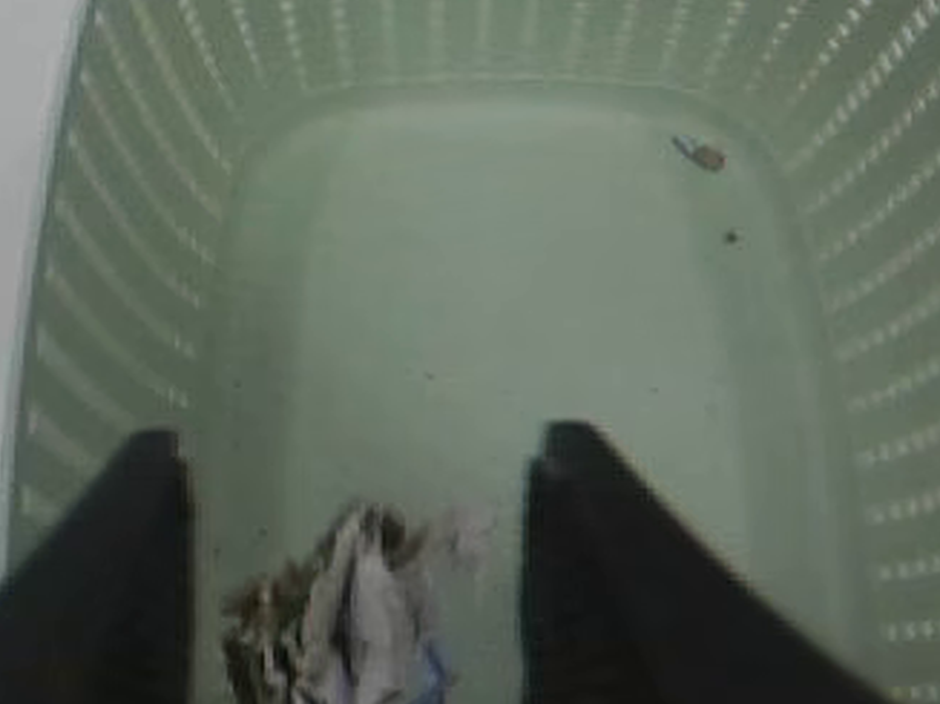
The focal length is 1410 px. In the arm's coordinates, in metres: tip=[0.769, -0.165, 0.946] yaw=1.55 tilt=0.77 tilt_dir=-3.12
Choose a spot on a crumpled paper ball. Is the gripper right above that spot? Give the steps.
Crumpled paper ball: at (346, 688)
Spot straight below the gripper: (372, 581)
Offset right in the picture ≈ -0.005 m
Offset up in the picture ≈ -0.018 m
Picture right, in the arm's axes = (cos(yaw), sin(yaw)) = (cos(1.55), sin(1.55)) = (0.021, 1.000)
Picture up, in the arm's axes = (-sin(yaw), cos(yaw)) = (-1.000, 0.021)
Move = offset right × picture right + offset up × picture up = -0.005 × (0.021, 1.000) + (-0.018) × (-1.000, 0.021) = (0.018, -0.005) m
Goal = tip + move = (0.769, -0.165) + (0.018, -0.005) = (0.787, -0.170) m
Length of the move = √(0.018² + (-0.005)²) = 0.019 m
Lined up (within 0.02 m)? 0.019 < 0.02, so yes
